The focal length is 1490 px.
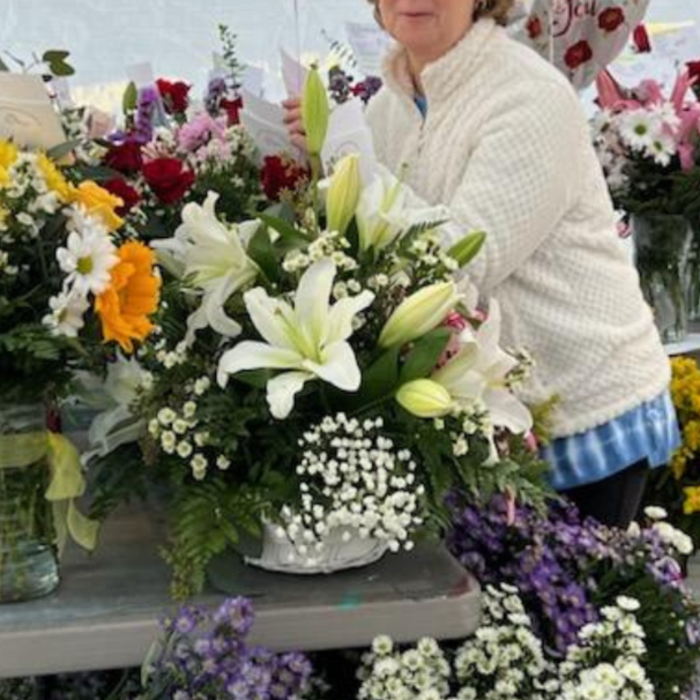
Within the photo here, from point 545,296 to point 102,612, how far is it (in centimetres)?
91

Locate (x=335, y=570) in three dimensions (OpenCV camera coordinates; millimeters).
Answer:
(-15, 224, 1536)

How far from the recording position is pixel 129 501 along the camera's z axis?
1.67m

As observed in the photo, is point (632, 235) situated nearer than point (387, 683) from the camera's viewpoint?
No

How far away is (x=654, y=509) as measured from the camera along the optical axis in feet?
6.61

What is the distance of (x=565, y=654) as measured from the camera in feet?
5.66

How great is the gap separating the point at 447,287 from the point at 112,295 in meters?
0.34

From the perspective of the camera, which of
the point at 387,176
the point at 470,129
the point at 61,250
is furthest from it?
the point at 470,129

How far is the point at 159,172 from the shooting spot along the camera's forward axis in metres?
1.73

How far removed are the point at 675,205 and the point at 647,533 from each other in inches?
53.1

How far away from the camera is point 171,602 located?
149 cm

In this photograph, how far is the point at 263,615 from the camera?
1476 millimetres

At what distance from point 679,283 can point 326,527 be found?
1.91 metres

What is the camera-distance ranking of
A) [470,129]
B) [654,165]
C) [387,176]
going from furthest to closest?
[654,165], [470,129], [387,176]

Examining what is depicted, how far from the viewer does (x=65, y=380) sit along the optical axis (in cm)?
141

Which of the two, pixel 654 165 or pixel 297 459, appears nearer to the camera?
pixel 297 459

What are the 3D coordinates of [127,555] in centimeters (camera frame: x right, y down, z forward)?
(-24, 22, 161)

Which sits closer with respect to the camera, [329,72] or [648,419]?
[648,419]

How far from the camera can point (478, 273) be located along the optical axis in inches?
78.2

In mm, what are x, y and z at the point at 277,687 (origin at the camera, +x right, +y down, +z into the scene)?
(-70, 325, 1455)

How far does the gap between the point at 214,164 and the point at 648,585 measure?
847 mm

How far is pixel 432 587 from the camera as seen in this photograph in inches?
60.2

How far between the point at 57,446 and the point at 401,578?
380 millimetres
